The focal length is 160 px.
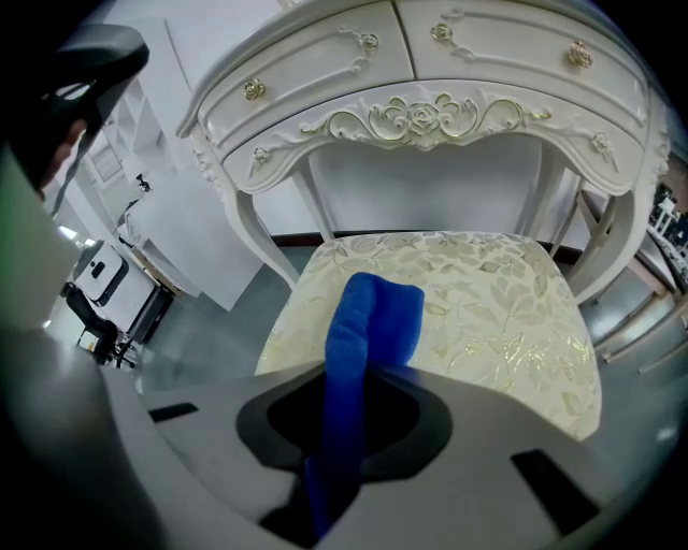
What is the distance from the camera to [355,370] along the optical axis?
0.085 m

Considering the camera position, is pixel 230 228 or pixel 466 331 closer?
pixel 466 331

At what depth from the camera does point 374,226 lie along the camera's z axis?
30.25 inches

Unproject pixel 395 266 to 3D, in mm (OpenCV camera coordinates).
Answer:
(48, -12, 161)

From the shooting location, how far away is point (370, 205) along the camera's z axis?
27.19 inches

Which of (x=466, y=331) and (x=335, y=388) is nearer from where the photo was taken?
(x=335, y=388)

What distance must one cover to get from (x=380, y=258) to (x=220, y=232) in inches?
37.63

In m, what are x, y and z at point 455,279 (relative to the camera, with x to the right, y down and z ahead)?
(0.098, 0.001, 0.132)

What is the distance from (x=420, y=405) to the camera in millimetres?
51

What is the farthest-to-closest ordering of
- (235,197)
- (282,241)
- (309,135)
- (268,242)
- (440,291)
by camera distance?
(282,241) → (268,242) → (235,197) → (309,135) → (440,291)

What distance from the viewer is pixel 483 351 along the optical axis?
8.8 cm

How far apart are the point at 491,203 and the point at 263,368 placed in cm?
82.7

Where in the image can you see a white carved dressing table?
[430, 109]

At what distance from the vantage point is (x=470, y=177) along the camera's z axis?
0.451 metres

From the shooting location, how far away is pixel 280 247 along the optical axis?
1.115 metres

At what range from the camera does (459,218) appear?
0.586 meters

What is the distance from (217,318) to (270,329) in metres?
0.469

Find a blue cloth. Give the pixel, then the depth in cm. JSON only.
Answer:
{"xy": [371, 323], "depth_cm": 10.5}

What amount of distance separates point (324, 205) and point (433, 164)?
20.24 inches
